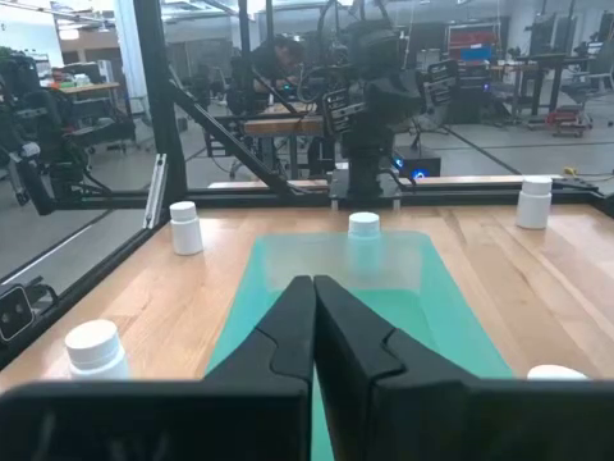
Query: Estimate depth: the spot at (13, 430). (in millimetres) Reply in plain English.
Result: The camera sees the spot at (13, 430) at a depth of 32 mm.
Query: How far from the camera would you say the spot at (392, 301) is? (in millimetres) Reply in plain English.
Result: Relative to the camera, the spot at (392, 301) sits at a depth of 448 mm.
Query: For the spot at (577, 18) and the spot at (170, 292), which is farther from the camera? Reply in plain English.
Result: Between the spot at (577, 18) and the spot at (170, 292), the greater distance from the camera belongs to the spot at (577, 18).
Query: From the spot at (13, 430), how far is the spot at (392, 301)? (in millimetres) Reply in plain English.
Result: Measured point to point, the spot at (13, 430) and the spot at (392, 301) are 435 mm apart.
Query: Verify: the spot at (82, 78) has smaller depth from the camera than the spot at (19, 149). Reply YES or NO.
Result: NO
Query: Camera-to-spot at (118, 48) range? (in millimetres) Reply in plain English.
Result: Looking through the camera, the spot at (118, 48) is about 4259 mm away.
